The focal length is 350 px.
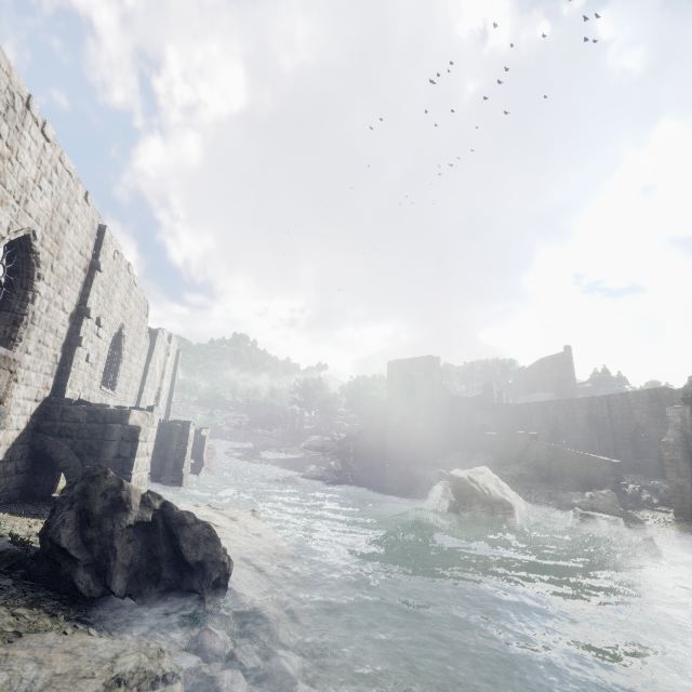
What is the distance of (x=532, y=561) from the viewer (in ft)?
50.5

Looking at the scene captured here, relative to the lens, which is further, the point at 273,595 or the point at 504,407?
the point at 504,407

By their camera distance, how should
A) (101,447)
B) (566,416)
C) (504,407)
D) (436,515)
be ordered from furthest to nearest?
(504,407) > (566,416) > (436,515) > (101,447)

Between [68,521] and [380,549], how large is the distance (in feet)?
41.8

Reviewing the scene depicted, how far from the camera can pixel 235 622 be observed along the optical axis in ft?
22.7

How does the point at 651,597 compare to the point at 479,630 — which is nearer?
the point at 479,630

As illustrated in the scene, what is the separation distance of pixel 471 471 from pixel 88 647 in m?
19.7

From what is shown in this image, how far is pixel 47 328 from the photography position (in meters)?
10.5

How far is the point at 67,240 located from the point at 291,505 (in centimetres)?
1844

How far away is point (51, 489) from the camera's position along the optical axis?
447 inches

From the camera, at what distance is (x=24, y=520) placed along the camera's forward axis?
8789mm

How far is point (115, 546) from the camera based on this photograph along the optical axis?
21.7ft

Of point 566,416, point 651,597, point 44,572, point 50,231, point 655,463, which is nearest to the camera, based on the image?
point 44,572

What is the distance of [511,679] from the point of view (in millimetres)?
7434

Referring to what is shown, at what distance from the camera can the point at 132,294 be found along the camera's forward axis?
17.7m

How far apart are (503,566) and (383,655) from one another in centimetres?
1040

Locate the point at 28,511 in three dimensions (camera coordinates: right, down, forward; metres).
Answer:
(-8.66, 4.53, 9.44)

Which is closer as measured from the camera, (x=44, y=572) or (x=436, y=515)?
(x=44, y=572)

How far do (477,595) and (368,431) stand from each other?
30954 mm

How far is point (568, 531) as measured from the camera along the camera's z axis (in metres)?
18.5

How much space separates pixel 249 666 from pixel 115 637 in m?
2.28

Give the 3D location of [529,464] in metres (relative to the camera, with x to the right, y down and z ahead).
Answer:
(14.59, 9.43, 27.55)

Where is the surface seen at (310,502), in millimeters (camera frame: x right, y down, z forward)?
(-2476, 11007, 24375)
